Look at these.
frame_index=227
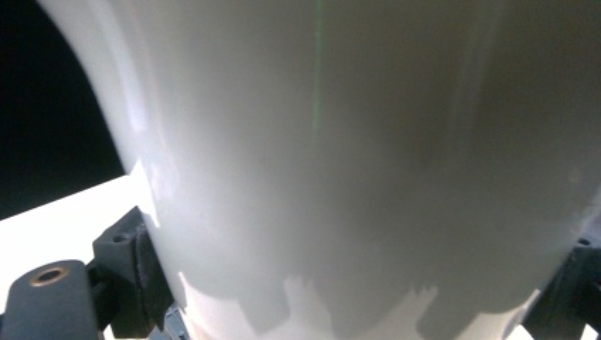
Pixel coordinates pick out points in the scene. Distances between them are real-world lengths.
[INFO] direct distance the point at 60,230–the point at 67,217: 2.2 centimetres.
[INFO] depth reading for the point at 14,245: 32.9 centimetres.
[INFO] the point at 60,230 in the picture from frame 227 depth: 35.1 centimetres.
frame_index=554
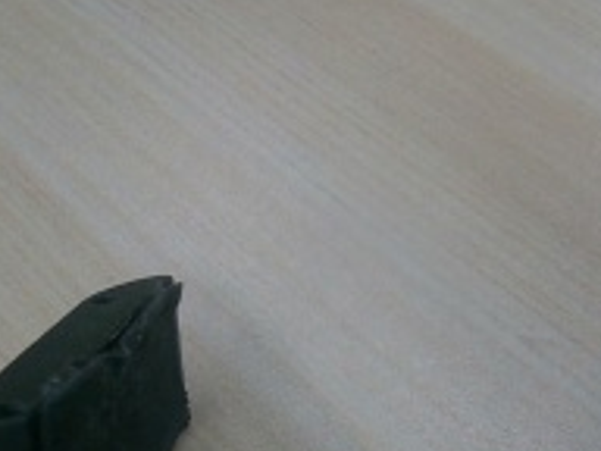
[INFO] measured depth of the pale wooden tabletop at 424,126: 13.0 centimetres.
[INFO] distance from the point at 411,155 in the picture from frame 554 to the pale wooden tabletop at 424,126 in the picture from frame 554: 0.7 centimetres.
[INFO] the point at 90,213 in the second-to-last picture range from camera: 37.6 centimetres.
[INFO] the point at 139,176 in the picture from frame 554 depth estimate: 13.0 centimetres.
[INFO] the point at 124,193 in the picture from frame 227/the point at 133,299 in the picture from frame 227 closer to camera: The point at 133,299 in the picture from frame 227.
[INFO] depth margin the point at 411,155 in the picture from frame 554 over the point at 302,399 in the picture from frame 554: 2.3 centimetres.
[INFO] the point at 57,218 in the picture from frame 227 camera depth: 36.5 centimetres.
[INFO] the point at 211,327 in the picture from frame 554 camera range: 11.2 centimetres.
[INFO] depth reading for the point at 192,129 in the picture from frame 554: 13.5 centimetres.
